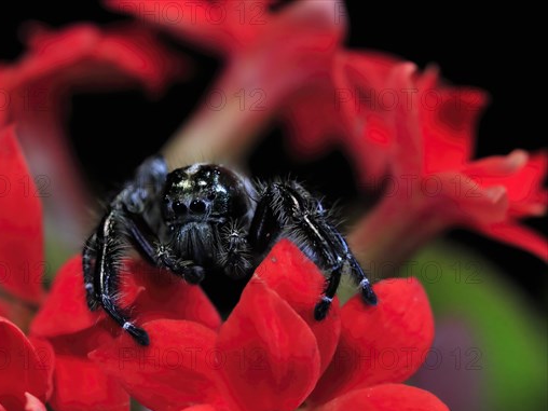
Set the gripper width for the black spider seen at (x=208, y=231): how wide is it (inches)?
0.5 inches

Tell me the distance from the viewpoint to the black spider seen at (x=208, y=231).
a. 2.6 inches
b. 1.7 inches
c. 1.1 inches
a.

